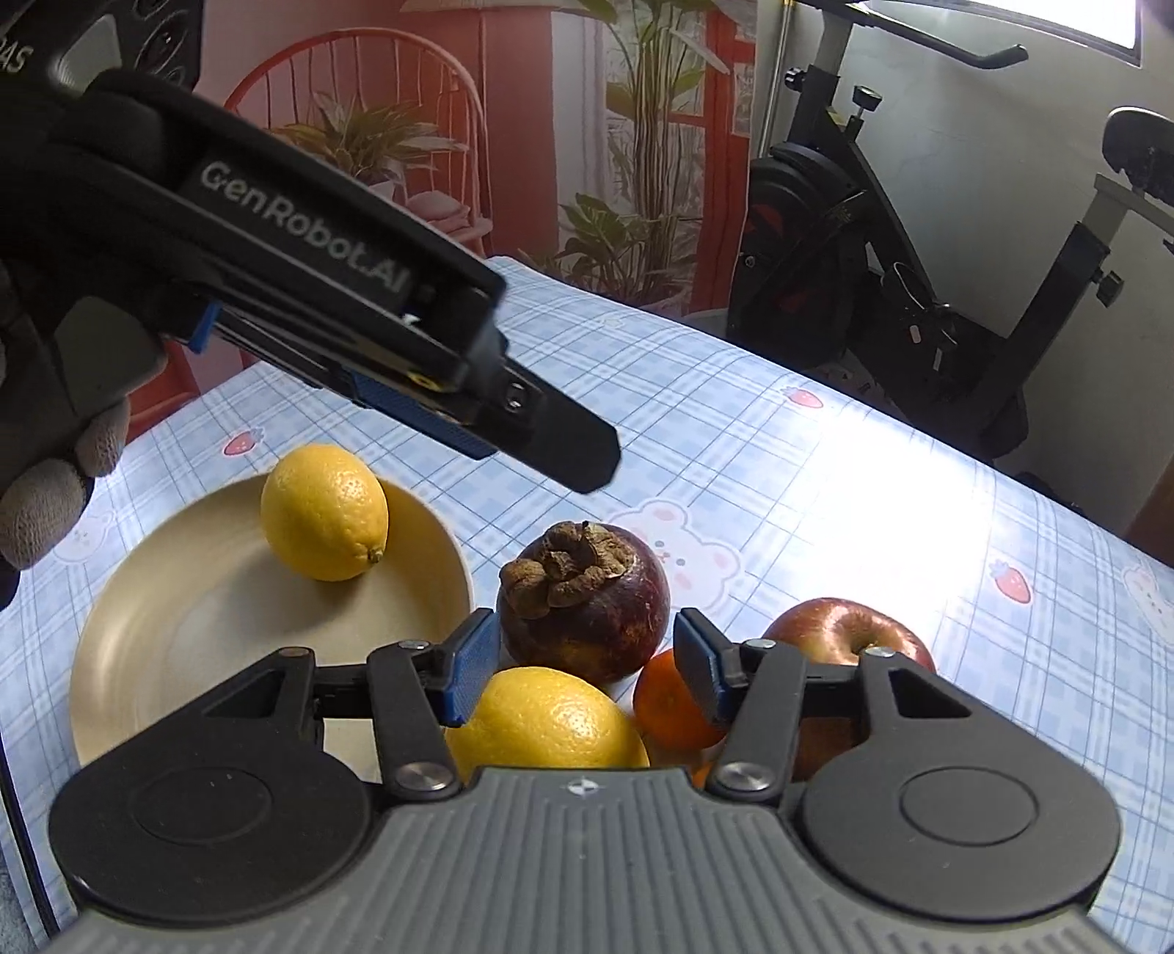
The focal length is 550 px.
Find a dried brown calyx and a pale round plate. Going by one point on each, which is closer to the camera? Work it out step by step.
Dried brown calyx: pixel (577, 561), depth ≈ 16.8 cm
Pale round plate: pixel (202, 601), depth ≈ 21.1 cm
Compare the depths: 16.8 < 21.1
Answer: dried brown calyx
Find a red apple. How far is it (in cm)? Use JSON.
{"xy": [833, 630], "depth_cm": 14.6}
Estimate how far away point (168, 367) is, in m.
0.673
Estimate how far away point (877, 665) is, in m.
0.081
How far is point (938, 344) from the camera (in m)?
0.589
